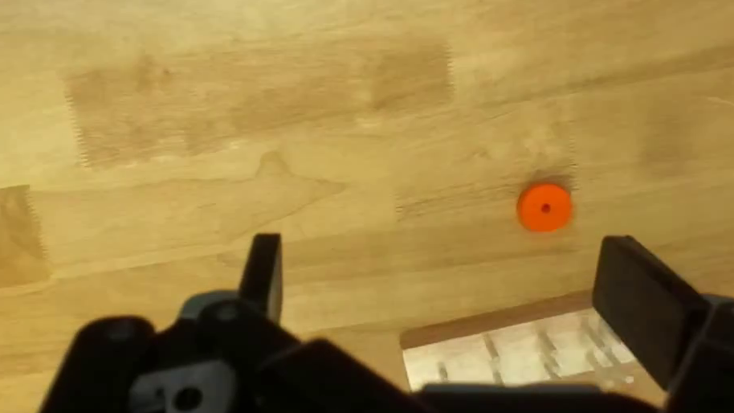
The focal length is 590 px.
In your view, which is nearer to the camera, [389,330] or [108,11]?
[108,11]

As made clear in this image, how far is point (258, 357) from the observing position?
0.321 ft

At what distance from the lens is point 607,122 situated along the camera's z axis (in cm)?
43.6

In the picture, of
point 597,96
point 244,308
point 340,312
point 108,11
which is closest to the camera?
point 244,308

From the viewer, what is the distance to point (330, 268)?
0.45 metres

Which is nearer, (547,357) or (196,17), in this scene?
(196,17)

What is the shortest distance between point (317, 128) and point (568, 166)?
0.612ft

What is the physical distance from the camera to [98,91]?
0.41 m

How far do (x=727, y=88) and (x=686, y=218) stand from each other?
98 millimetres

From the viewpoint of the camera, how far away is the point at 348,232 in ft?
1.46

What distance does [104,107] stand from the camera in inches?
16.12

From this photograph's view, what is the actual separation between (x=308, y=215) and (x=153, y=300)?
140 millimetres

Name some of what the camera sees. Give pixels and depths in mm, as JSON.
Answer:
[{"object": "orange disk", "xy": [535, 214], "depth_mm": 443}]

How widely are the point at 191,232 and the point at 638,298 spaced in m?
0.35

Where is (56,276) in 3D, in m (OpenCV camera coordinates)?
(-0.241, 0.054, 0.445)

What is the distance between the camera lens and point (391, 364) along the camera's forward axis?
48.0cm

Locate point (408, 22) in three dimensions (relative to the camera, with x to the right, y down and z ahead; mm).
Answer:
(28, -127, 406)

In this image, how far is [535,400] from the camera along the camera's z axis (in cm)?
9.7
